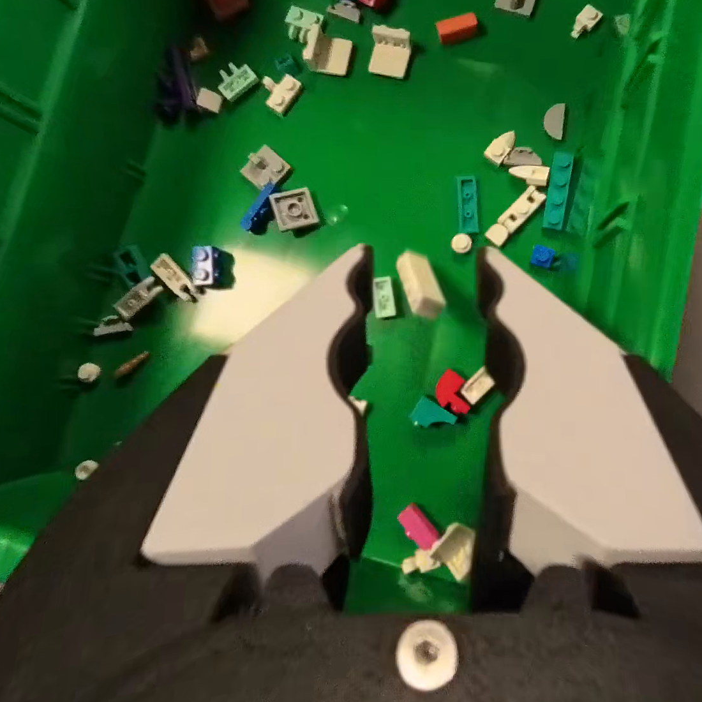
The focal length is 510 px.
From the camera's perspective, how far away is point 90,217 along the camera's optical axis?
0.720 ft

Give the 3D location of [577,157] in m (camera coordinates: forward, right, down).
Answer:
(0.192, 0.095, -0.081)

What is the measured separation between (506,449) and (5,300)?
189 mm

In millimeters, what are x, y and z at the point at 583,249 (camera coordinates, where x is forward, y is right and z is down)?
(161, 80, -35)

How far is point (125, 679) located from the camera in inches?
2.22

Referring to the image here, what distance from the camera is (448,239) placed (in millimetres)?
205

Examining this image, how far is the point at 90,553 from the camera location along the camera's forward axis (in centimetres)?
7.1

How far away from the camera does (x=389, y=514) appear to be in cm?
20.9

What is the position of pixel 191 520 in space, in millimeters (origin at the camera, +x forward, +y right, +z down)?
(73, -19, 21)

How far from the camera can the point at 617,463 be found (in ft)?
0.232

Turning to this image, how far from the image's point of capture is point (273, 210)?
0.217 metres

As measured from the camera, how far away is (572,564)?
6.5 cm

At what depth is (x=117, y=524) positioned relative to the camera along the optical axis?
0.242ft
